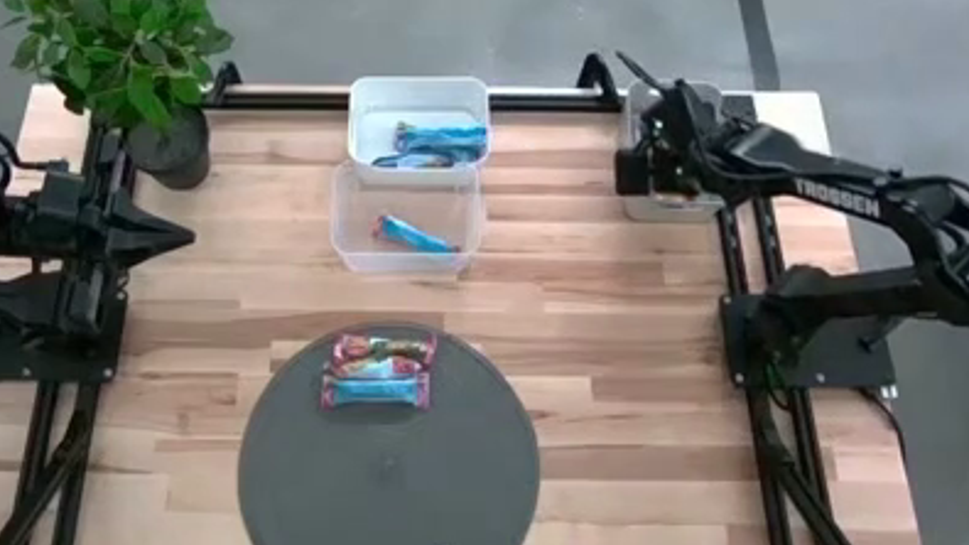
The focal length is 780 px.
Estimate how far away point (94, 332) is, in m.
0.690
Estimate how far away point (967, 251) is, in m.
0.703
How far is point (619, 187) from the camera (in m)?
1.012
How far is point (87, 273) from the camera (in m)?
0.703
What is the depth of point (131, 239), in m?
0.708
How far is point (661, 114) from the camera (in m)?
0.895
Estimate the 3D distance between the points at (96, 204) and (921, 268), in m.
0.747
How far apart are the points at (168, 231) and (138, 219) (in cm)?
2.8
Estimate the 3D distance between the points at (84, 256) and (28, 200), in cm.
7.0
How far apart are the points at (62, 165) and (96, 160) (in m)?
0.061
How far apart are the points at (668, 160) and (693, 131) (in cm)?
13.0
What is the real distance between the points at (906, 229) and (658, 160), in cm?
35.0
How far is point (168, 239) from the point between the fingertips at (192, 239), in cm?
2.3
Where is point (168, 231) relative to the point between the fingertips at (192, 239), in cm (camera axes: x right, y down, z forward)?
-2.0, -0.7, -1.0
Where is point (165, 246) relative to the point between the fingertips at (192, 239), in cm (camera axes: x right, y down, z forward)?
-2.1, 0.7, -1.3
